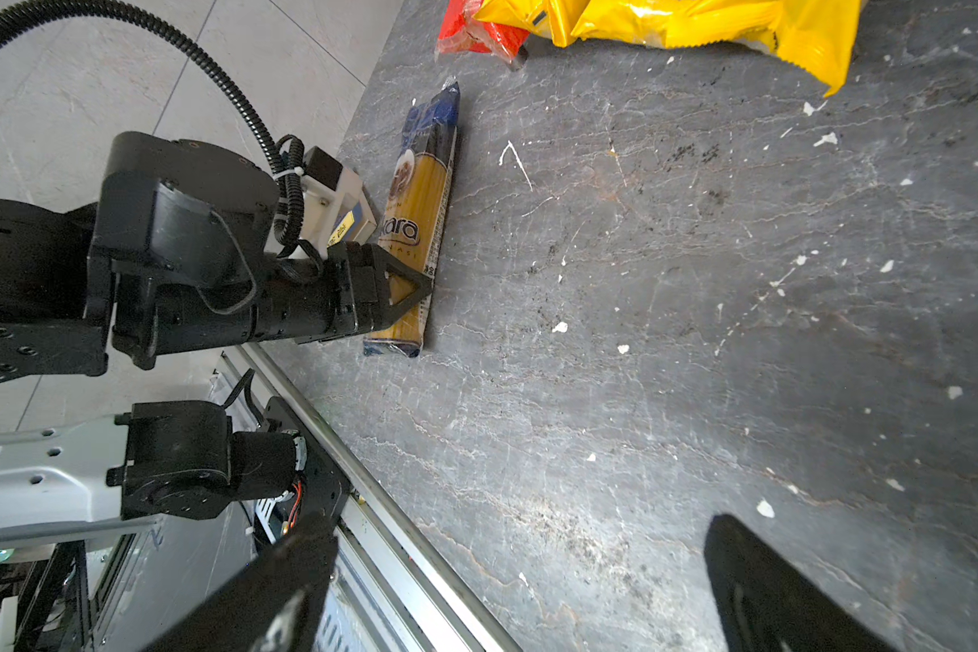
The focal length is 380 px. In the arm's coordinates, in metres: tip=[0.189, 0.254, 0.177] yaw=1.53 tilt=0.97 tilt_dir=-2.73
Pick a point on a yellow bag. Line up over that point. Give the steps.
Yellow bag: pixel (789, 12)
Where the gripper would land: (669, 493)
Gap right in the image ≈ 0.099 m
Gap up in the image ≈ 0.185 m
Image right, in the arm's axes = (cos(yaw), sin(yaw)) = (cos(1.53), sin(1.53)) = (0.041, 0.999)
Image up, in the arm's axes = (-sin(yaw), cos(yaw)) = (-0.999, 0.041)
Move = gap right × image right + gap up × image up = 0.099 × (0.041, 0.999) + 0.185 × (-0.999, 0.041) = (-0.181, 0.106) m
New position = tip + move = (0.189, 0.254) + (-0.181, 0.106) = (0.008, 0.360) m
Length of the move = √((-0.181)² + 0.106²) = 0.210 m
Already lined up (within 0.02 m)? 0.210 ≥ 0.02, so no
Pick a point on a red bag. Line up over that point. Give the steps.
Red bag: pixel (463, 33)
Where the gripper would land: (669, 493)
Gap right in the image ≈ -0.090 m
Gap up in the image ≈ 0.316 m
Image right, in the arm's axes = (cos(yaw), sin(yaw)) = (cos(1.53), sin(1.53)) = (0.041, 0.999)
Image up, in the arm's axes = (-sin(yaw), cos(yaw)) = (-0.999, 0.041)
Move = gap right × image right + gap up × image up = -0.090 × (0.041, 0.999) + 0.316 × (-0.999, 0.041) = (-0.319, -0.077) m
New position = tip + move = (0.189, 0.254) + (-0.319, -0.077) = (-0.130, 0.177) m
Length of the move = √((-0.319)² + (-0.077)²) = 0.328 m
Already lined up (within 0.02 m)? 0.328 ≥ 0.02, so no
